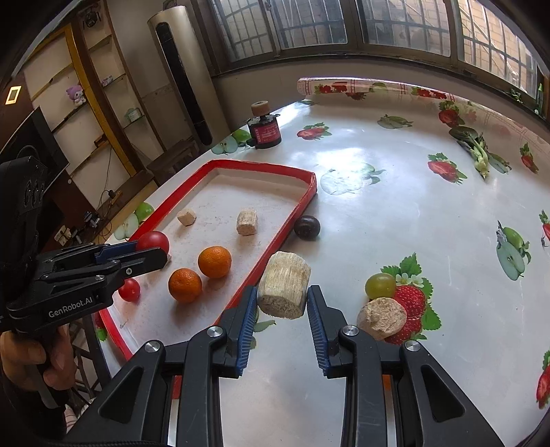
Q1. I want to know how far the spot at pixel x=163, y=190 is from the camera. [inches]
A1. 13.6 inches.

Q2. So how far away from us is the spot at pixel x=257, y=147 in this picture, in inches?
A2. 15.6 inches.

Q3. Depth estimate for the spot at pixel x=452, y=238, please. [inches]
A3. 7.3 inches.

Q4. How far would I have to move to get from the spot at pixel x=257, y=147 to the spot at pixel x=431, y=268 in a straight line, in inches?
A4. 14.4 inches.

